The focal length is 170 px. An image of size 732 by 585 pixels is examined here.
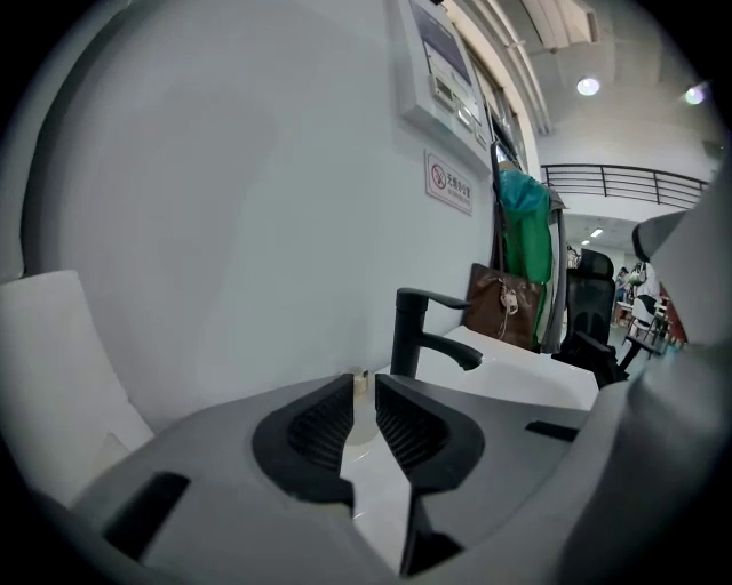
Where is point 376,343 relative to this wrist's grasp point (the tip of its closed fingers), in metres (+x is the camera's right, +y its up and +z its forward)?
(0.012, -0.046, 0.217)

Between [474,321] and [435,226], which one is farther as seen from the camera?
[474,321]

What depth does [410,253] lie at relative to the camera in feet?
1.119

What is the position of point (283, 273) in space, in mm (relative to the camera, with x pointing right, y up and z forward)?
(-106, 23, 207)

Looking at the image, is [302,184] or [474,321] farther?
[474,321]

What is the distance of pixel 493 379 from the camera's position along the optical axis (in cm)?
29.9

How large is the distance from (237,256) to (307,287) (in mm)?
96

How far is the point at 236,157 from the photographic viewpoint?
0.143 meters

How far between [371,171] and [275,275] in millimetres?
226

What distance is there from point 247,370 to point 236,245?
16.3cm

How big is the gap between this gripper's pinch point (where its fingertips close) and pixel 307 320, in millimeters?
157

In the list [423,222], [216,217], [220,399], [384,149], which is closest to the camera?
[216,217]

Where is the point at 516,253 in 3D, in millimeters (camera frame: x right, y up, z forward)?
(602, 157, 557)

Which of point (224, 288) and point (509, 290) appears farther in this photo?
point (509, 290)

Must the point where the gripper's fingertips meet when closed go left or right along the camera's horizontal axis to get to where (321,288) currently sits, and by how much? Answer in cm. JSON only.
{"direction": "left", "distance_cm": 7.1}

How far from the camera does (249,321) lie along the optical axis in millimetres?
190

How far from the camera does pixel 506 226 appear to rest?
1.721 feet

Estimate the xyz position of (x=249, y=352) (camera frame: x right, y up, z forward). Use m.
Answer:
(-0.151, -0.079, 0.194)

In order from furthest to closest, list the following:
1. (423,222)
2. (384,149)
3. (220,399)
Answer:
1. (423,222)
2. (384,149)
3. (220,399)

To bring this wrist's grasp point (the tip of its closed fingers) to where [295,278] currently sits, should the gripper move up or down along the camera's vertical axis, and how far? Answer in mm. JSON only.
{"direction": "up", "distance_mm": 72}

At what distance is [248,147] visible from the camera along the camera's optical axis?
148 mm

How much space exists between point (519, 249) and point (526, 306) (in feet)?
0.794

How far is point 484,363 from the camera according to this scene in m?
0.342

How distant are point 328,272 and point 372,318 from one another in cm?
11.9

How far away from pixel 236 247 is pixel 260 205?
0.058 metres

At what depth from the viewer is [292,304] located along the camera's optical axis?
0.723ft

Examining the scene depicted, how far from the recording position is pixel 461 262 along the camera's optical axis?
1.560 ft
